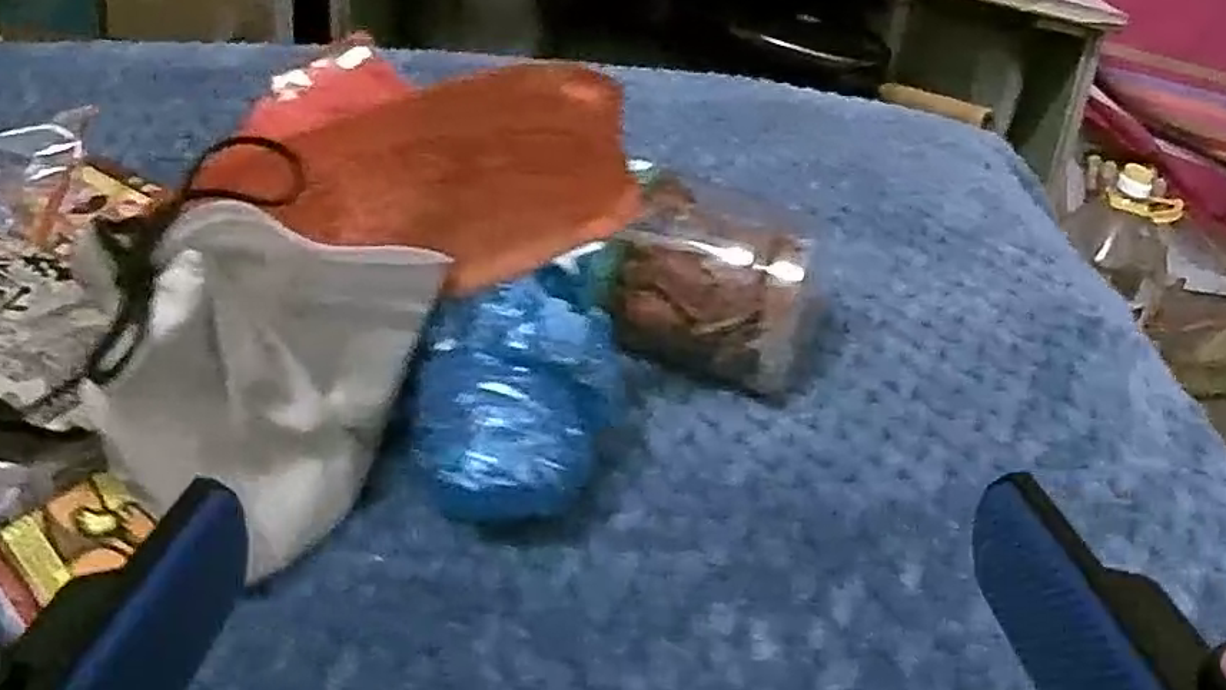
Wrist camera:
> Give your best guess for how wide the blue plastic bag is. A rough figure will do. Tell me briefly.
My estimate is 2 inches.
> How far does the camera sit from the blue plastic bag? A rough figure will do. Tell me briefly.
Close to 8 inches.
